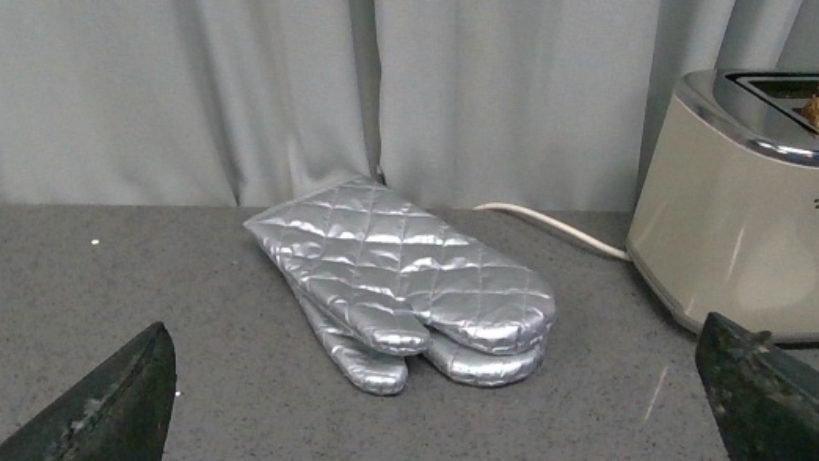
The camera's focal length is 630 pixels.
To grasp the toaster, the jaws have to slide right.
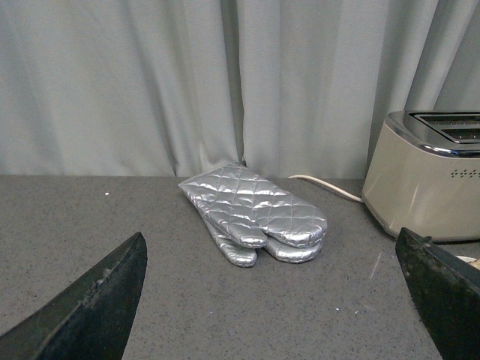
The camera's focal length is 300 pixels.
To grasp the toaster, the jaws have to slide right.
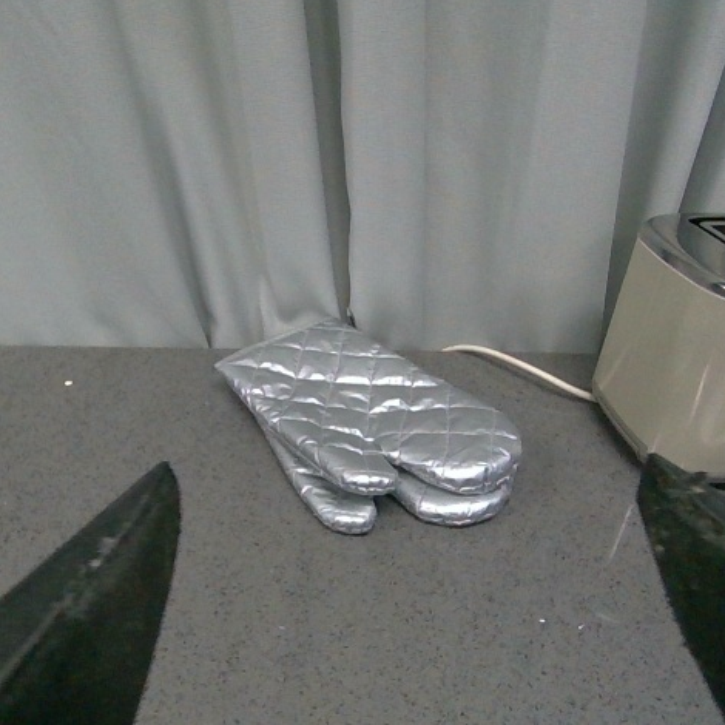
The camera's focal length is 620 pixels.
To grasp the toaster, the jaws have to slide right.
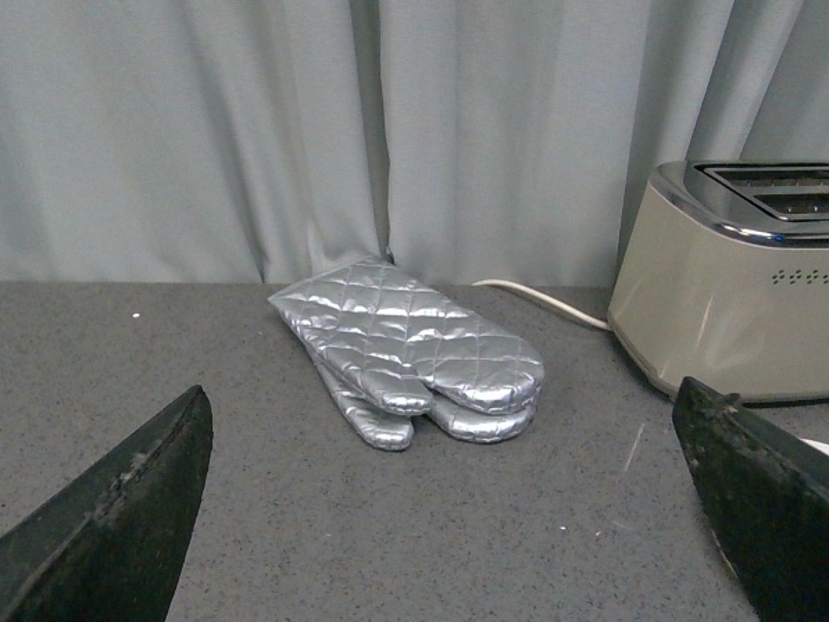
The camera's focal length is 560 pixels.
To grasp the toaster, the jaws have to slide right.
